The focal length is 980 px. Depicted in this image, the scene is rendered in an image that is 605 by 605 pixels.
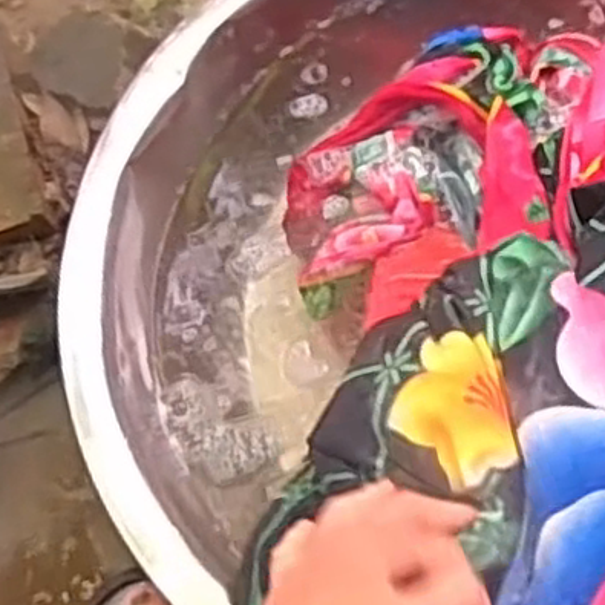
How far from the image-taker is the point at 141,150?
741 millimetres

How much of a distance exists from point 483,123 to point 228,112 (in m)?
0.208

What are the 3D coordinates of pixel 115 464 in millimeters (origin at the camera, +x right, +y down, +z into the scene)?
(-114, 99, 652)

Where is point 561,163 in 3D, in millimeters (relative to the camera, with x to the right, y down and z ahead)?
(192, -103, 705)

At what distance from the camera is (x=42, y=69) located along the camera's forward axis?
3.037 ft

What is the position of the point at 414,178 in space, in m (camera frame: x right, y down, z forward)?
(0.087, -0.096, 0.747)

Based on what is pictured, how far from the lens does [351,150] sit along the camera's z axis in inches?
30.32

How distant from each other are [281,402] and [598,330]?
262mm

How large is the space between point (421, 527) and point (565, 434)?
3.47 inches

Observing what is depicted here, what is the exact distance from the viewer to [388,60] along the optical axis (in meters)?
0.798

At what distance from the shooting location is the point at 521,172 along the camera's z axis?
2.340ft

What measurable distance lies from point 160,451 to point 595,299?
0.992 feet

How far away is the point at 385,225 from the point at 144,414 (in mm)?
218

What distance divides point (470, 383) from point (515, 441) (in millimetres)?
38

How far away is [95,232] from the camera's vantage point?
28.16 inches

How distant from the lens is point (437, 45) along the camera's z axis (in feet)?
2.580

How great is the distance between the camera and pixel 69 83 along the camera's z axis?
0.919 meters

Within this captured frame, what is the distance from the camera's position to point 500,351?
0.539m
